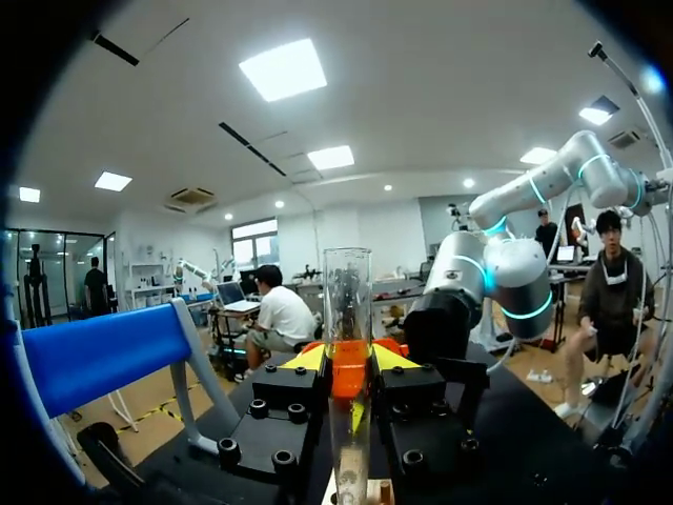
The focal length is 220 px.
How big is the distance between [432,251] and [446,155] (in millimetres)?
2538

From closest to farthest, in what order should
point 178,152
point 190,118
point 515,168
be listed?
point 190,118, point 178,152, point 515,168

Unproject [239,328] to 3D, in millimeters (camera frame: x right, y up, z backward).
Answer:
(-1487, -894, -2716)

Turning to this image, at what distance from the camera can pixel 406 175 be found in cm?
377.7

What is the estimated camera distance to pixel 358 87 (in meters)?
1.619

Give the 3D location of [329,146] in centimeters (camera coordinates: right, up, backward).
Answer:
(-24.6, 157.9, -272.5)

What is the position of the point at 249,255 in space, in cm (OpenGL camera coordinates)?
(-256.2, 22.0, -545.3)

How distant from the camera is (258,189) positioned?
3.811m

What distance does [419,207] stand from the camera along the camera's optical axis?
5.199 metres

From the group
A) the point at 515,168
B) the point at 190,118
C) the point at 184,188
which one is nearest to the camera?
the point at 190,118

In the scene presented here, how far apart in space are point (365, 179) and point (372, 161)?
53.1cm

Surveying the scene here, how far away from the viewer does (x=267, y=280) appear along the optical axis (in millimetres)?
1783

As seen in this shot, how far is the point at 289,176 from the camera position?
3.489 metres

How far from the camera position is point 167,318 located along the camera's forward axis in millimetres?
195

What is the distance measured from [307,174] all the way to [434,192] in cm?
303.4

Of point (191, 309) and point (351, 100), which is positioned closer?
point (351, 100)

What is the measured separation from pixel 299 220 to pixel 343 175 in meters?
2.045

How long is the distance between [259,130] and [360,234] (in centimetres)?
352.3

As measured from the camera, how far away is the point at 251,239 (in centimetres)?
547.5

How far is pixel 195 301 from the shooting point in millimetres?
2579

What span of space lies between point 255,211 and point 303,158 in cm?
242.9

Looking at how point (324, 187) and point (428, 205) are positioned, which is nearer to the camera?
point (324, 187)
